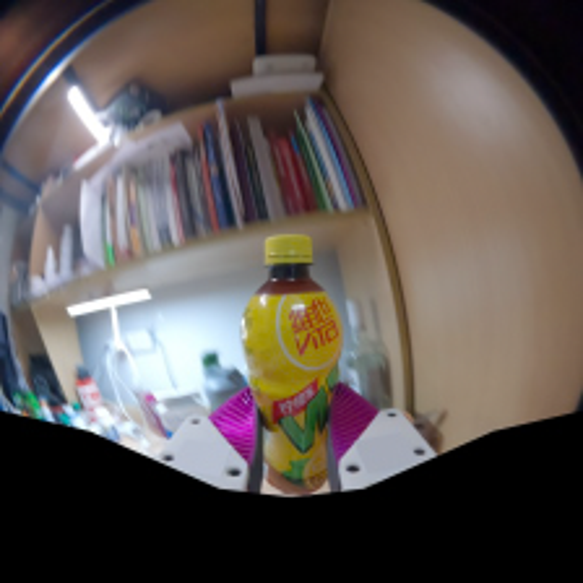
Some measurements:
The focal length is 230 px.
The camera depth at the wooden bookshelf @ (x=222, y=248) is 39.7 cm.
The distance from the camera to the point at (x=256, y=251) is 47.1 cm.
The point at (x=433, y=342) lies at roughly 29.4 cm from the camera.
The distance between the camera and the point at (x=201, y=295) comes out to 71.1 cm.
Looking at the point at (x=209, y=295) and the point at (x=438, y=422), the one further back is the point at (x=209, y=295).
